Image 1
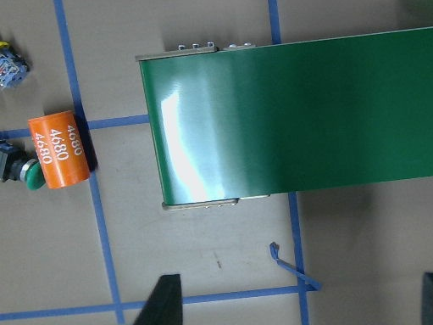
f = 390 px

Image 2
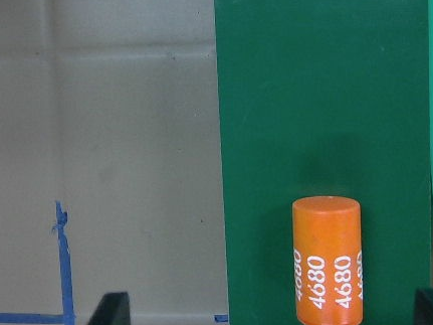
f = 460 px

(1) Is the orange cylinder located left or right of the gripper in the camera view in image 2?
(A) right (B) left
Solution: (A)
